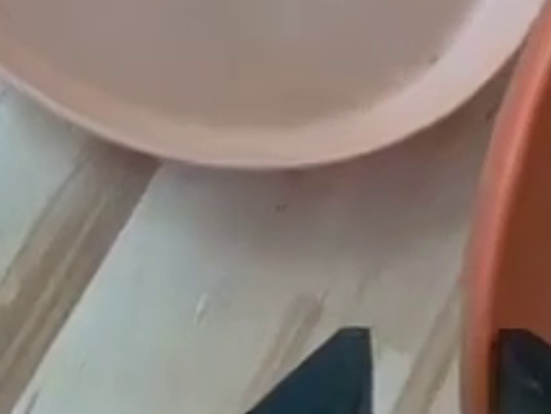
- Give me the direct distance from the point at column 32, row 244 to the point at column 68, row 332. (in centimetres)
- Somewhere around 2 cm.
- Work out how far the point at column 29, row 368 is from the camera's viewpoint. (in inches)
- Roughly 8 in.
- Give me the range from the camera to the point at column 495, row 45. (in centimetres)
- I'd say 23 cm.
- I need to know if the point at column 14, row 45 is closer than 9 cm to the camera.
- no
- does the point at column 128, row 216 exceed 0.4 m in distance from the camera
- no
